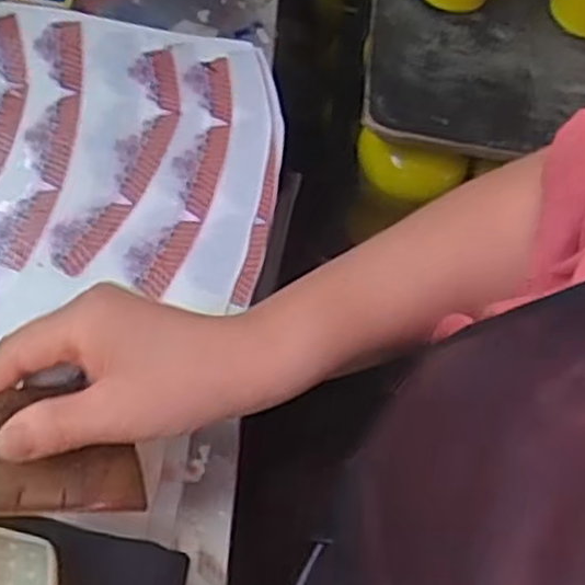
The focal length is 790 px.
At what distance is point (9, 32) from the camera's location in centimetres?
57.3

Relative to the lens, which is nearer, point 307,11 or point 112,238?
point 112,238

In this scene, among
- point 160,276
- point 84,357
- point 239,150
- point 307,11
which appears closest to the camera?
point 84,357

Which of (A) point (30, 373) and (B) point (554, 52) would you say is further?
(B) point (554, 52)

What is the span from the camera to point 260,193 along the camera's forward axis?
540 millimetres

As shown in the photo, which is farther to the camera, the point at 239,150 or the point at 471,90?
the point at 471,90

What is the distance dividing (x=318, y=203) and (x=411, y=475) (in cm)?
93.5

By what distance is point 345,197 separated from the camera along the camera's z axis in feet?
4.053

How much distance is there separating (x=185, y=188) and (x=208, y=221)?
3.0cm

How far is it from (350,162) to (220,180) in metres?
0.685

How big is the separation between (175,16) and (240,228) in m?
0.204

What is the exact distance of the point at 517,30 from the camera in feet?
2.496

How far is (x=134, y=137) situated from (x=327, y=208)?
2.331ft

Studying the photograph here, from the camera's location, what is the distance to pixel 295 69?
4.089 ft

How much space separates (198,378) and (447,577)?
0.134 metres

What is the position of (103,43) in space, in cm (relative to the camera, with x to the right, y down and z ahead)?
(-14.5, -19.1, 59.0)

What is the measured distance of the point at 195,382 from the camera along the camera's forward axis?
35.7 centimetres

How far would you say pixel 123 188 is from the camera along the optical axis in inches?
20.89

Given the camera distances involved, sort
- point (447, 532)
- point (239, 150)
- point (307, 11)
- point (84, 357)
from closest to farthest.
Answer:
point (447, 532) < point (84, 357) < point (239, 150) < point (307, 11)

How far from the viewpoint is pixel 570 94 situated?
72.9cm

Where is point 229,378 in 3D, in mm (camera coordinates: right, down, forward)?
(-29, 39, 363)

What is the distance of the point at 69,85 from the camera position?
22.17 inches

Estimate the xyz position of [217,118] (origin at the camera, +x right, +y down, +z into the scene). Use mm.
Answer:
(-55, -126, 567)
